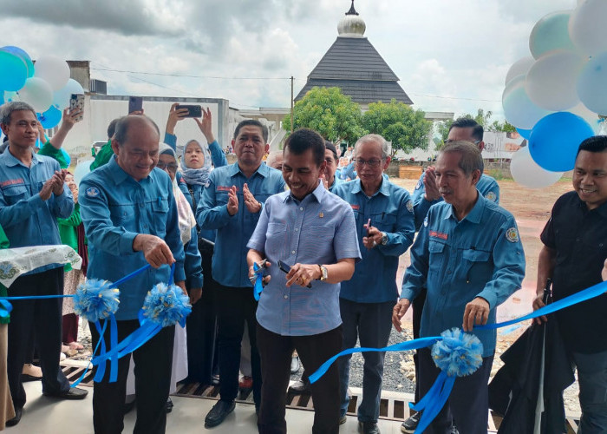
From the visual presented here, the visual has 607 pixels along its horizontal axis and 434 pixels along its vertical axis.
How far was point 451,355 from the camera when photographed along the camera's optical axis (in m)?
1.89

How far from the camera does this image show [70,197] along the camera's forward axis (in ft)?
10.1

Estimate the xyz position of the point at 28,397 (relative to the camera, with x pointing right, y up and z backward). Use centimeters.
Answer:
(-189, -124, -314)

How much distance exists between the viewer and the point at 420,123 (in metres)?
29.0

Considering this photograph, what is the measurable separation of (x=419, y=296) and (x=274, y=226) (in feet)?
4.01

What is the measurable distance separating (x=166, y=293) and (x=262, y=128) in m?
1.34

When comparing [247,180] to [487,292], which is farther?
[247,180]

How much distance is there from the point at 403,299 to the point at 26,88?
3.41 meters

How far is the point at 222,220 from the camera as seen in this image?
288 cm

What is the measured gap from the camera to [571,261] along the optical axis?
2.28 metres

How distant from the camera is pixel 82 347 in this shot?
4.10 meters

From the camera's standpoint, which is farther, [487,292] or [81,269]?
[81,269]

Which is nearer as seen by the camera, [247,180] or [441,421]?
[441,421]

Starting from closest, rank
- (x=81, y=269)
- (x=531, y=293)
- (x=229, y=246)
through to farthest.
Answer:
(x=229, y=246)
(x=81, y=269)
(x=531, y=293)

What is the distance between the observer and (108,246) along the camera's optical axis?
6.99 feet

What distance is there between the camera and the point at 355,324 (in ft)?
9.49

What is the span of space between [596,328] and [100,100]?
54.4 feet

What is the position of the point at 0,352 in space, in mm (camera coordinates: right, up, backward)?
(-1695, -759, -2568)

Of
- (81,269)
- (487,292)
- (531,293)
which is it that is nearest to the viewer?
(487,292)

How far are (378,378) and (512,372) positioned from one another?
76 centimetres

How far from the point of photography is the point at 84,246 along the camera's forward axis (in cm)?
385

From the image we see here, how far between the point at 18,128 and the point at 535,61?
324 cm

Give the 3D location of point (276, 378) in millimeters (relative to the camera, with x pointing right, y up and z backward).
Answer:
(-132, -782, -2221)
